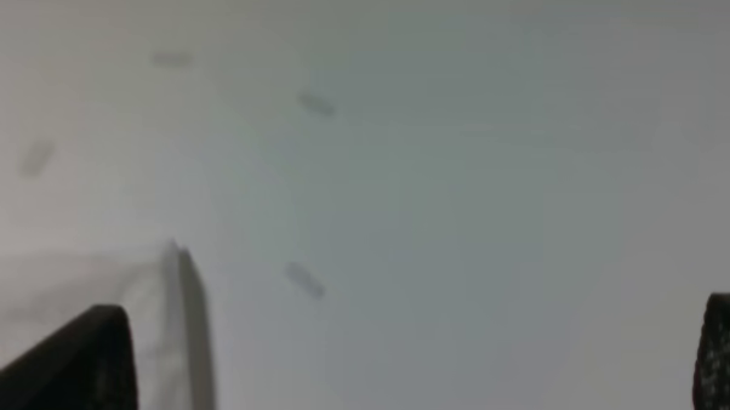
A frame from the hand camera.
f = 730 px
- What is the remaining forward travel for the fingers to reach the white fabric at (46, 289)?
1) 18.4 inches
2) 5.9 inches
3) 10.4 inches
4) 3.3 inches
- 3)
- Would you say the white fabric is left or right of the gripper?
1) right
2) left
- 2)
